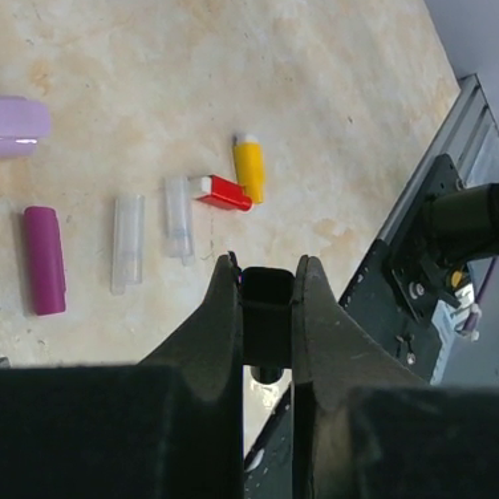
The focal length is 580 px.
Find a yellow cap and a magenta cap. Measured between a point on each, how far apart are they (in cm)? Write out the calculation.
Yellow cap: pixel (248, 167), depth ≈ 33.0 cm
Magenta cap: pixel (44, 259), depth ≈ 21.9 cm
Gap across the image ≈ 8.4 cm
Depth gap = 33.0 - 21.9 = 11.1 cm
Straight-line distance = √(gap across the image² + depth gap²) = √(8.4² + 11.1²) = 13.9 cm
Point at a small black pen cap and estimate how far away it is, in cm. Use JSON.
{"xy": [267, 315], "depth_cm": 12.1}
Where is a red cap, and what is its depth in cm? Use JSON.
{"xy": [223, 193], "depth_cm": 30.5}
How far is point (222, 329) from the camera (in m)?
0.10
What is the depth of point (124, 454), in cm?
3.3
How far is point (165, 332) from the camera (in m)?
0.27
